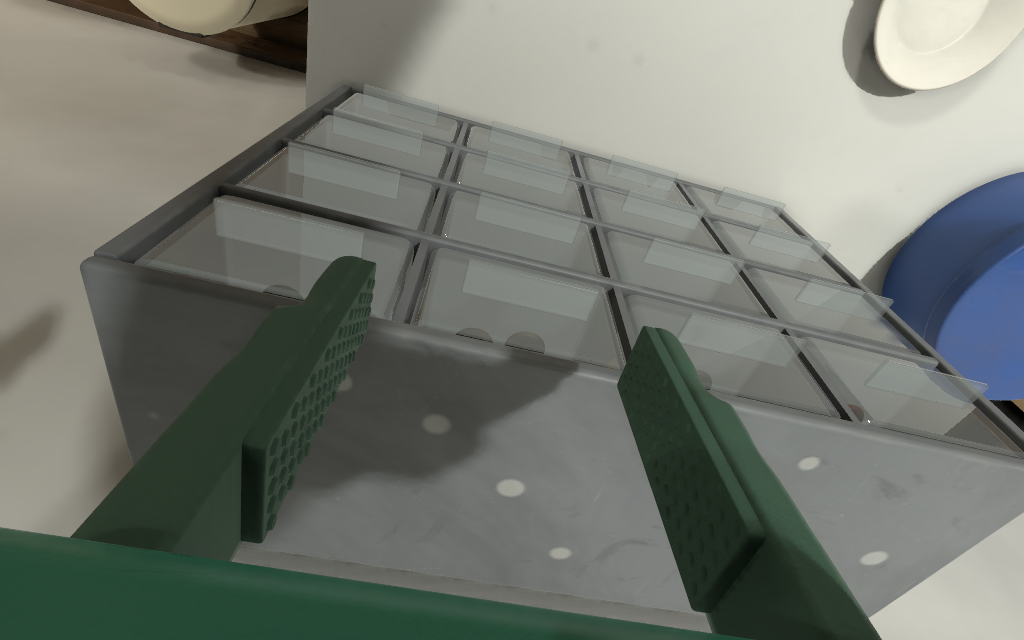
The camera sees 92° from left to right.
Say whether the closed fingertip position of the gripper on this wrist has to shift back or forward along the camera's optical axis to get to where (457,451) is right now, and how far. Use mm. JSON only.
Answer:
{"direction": "forward", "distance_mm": 64}

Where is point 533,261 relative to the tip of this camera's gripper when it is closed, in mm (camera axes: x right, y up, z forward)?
(13, 29, 99)

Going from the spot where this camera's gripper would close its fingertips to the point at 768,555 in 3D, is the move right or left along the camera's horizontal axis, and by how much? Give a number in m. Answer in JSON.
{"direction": "right", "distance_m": 0.043}

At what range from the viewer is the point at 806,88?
1.321 ft

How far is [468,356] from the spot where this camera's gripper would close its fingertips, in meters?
0.039

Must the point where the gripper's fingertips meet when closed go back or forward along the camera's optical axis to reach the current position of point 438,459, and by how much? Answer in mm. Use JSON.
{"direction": "forward", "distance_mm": 68}

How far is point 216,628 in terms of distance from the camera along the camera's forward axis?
0.125ft

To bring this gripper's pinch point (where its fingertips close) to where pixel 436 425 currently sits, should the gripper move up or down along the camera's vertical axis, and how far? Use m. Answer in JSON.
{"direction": "down", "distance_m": 0.043}

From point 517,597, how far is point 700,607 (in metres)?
0.246

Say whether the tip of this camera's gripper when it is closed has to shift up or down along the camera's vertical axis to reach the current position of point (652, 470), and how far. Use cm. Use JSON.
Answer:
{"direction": "down", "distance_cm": 3.6}

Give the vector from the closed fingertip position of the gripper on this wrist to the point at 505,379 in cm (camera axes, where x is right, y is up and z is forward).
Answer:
(0.0, -2.2, 4.1)

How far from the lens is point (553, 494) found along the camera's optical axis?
0.744 feet

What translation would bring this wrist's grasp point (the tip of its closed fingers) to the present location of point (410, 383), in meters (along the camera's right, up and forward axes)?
(-0.036, -0.024, 0.042)

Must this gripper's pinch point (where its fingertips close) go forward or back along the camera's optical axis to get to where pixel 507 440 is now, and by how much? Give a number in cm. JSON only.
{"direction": "forward", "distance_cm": 6.0}

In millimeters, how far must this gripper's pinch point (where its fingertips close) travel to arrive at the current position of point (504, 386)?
50

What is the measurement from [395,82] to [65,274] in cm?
32.0

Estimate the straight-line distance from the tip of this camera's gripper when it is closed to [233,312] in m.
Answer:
0.096

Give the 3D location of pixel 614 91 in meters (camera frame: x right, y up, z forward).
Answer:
(0.083, 0.186, 0.406)

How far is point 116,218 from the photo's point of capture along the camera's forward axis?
497 millimetres

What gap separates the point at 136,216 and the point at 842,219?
0.694 metres
